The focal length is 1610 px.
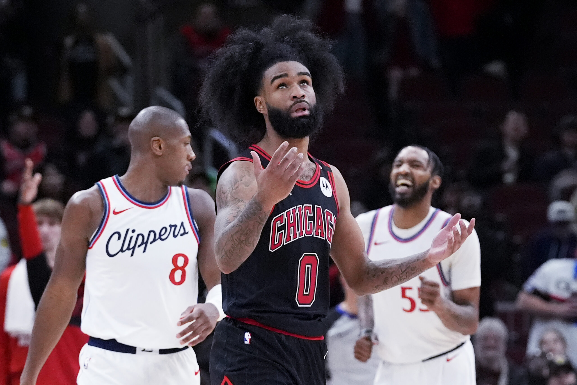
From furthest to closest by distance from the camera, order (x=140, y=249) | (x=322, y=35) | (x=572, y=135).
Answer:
(x=572, y=135), (x=322, y=35), (x=140, y=249)

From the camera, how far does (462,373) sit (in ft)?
34.2

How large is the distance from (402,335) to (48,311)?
276cm

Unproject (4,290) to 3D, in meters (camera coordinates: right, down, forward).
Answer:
(-2.05, 0.71, 11.66)

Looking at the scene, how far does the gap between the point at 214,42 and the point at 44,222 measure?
1169 cm

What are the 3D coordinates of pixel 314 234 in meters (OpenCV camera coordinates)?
(0.12, 0.20, 7.55)

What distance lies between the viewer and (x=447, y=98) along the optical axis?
26.5 metres

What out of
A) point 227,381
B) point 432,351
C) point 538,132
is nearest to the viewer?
point 227,381

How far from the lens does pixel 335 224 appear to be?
315 inches

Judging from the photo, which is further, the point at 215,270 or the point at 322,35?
the point at 322,35

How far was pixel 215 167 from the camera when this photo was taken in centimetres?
2197

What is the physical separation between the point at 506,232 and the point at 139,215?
10239 millimetres

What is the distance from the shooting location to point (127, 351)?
8469 millimetres

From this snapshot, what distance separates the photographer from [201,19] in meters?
23.5

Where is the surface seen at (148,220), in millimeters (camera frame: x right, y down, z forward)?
(-759, 149, 8758)

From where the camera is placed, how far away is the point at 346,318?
44.6 feet

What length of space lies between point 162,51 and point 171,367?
41.8 ft

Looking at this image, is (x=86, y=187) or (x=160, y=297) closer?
(x=160, y=297)

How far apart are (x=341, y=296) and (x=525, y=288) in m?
2.00

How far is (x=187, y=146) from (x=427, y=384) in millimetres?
2421

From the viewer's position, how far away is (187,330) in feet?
27.0

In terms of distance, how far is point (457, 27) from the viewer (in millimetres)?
26062

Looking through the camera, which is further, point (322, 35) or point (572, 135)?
point (572, 135)
